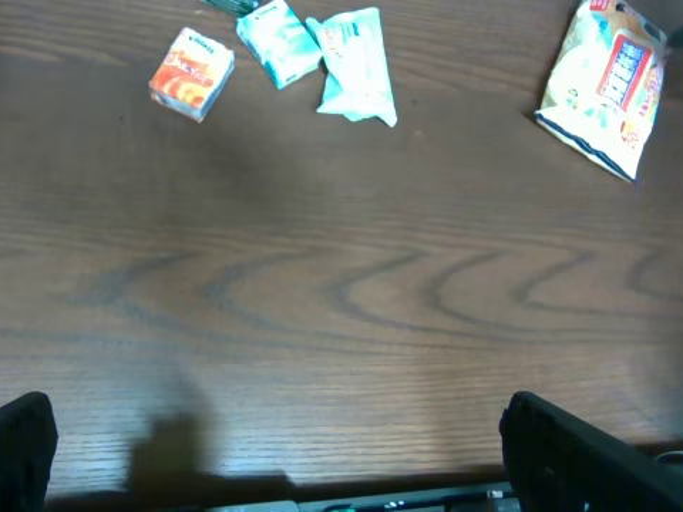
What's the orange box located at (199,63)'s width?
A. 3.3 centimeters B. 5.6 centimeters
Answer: B
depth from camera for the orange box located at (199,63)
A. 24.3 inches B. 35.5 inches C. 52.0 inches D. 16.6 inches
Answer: D
